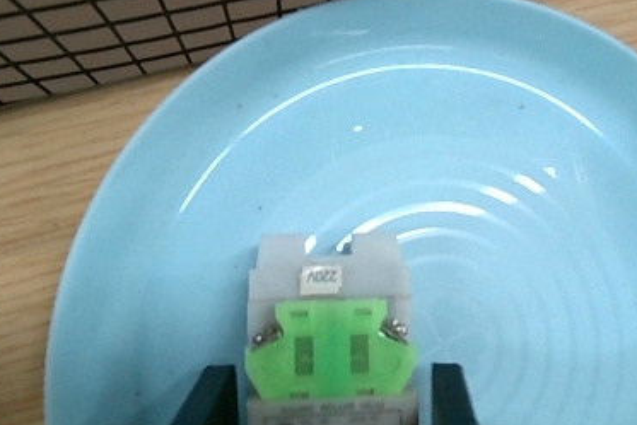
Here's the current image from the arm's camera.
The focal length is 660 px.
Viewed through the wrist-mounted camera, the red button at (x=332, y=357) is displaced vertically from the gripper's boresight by 2.1cm up.
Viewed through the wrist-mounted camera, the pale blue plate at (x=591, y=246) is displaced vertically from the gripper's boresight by 3.4cm up.
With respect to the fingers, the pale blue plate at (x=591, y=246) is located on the right.
